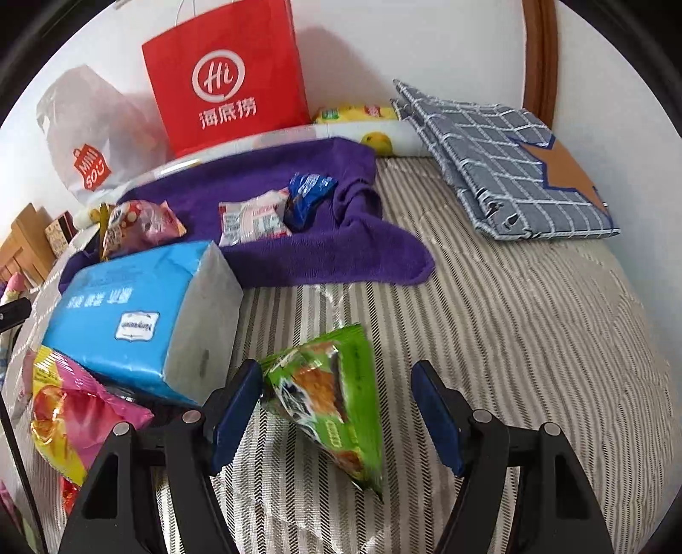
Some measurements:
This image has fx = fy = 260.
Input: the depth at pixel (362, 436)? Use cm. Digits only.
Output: 8.0
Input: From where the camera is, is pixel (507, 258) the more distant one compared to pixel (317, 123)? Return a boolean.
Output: False
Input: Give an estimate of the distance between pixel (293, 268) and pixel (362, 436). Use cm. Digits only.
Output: 11.6
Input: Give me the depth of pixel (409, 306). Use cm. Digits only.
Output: 16.2
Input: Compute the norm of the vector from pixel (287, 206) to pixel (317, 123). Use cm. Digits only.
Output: 20.9
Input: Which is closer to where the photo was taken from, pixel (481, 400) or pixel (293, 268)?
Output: pixel (481, 400)
